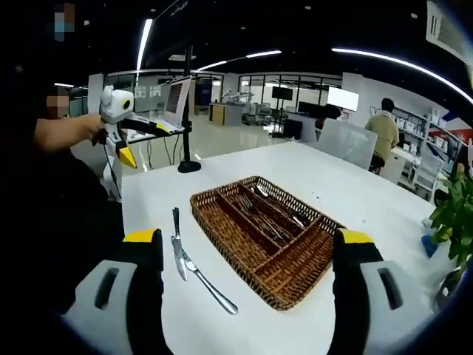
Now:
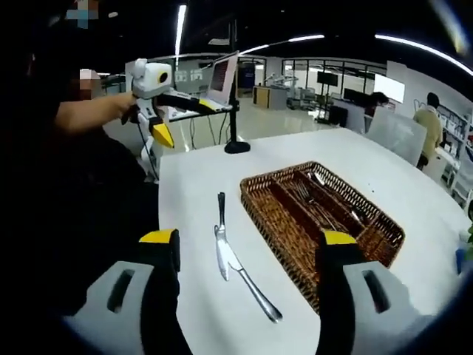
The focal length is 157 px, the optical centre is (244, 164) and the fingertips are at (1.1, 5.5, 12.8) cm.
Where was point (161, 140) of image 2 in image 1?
[125, 162]
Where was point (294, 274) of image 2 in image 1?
[241, 272]
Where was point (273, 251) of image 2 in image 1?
[221, 254]
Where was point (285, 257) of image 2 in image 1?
[232, 258]
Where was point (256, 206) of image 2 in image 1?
[204, 217]
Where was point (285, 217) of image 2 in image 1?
[231, 225]
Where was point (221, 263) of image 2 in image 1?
[180, 266]
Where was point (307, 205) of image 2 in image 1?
[250, 214]
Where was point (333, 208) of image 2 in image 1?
[275, 215]
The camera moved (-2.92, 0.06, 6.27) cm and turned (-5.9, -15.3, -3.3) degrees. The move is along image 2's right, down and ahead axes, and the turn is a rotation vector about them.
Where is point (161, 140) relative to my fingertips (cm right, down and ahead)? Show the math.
Match in image 1: (125, 162)
Lens distortion: too large to triangulate
Depth ≈ 22.2 cm
Right of the camera ≈ -13.3 cm
Down from the camera ≈ -3.8 cm
Offset = (right, down, depth) - fingertips = (-13.3, -3.8, 22.2) - (1.1, 5.5, 12.8) = (-14.4, -9.3, 9.4) cm
Between the fingers? no
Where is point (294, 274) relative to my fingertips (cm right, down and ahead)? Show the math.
Match in image 1: (241, 272)
Lens distortion: too large to triangulate
Depth ≈ 19.5 cm
Right of the camera ≈ 7.9 cm
Down from the camera ≈ 17.5 cm
Offset = (right, down, depth) - fingertips = (7.9, 17.5, 19.5) - (1.1, 5.5, 12.8) = (6.8, 12.0, 6.7) cm
Between the fingers? no
